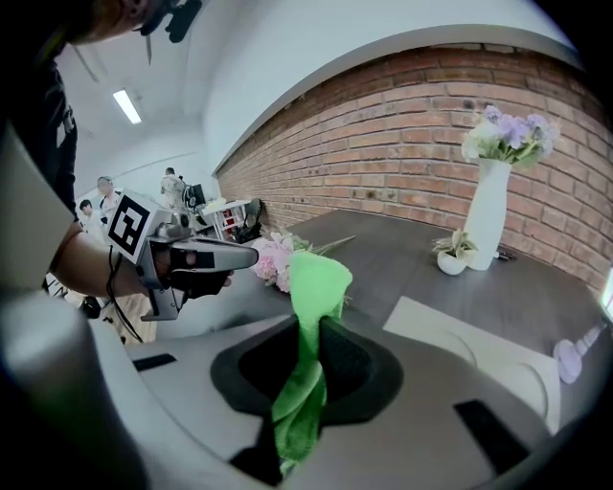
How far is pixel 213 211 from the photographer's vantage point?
5.180 ft

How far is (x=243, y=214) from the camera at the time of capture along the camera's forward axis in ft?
5.64

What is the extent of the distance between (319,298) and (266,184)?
55.62 inches

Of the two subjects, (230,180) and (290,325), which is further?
(230,180)

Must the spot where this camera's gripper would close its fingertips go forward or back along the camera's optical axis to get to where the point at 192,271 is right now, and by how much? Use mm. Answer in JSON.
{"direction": "forward", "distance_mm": 35}

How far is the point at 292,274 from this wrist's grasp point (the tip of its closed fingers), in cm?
3.3

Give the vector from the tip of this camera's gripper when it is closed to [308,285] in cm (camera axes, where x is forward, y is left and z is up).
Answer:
(0.2, -0.6, 2.3)

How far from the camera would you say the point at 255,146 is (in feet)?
3.98

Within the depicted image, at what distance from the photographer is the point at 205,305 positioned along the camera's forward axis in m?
0.24

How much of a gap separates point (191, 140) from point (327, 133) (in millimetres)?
4098

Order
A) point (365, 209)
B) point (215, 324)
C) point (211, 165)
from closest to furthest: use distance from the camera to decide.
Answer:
point (215, 324) < point (365, 209) < point (211, 165)

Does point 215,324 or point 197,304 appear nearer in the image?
point 215,324

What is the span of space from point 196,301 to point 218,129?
246.4 cm

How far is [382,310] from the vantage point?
0.641 feet

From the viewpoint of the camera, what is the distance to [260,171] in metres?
1.31

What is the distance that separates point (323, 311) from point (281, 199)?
120.6 cm

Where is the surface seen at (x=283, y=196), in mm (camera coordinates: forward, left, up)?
(1154, 223, 414)

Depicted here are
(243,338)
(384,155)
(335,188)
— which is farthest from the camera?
(335,188)

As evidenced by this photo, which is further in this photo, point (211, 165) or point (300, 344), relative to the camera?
point (211, 165)

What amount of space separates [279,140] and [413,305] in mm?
1218

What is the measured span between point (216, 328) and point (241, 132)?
60.05 inches

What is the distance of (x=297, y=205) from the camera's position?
1.05m

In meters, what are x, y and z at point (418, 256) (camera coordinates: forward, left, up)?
(0.304, -0.262, -0.023)

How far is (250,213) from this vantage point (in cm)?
157.5

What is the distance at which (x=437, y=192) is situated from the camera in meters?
0.40

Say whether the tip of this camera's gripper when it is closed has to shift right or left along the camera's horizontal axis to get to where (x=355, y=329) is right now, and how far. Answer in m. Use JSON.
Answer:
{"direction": "right", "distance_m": 0.034}

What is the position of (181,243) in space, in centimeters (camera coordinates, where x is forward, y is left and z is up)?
(14.5, 15.9, 0.4)
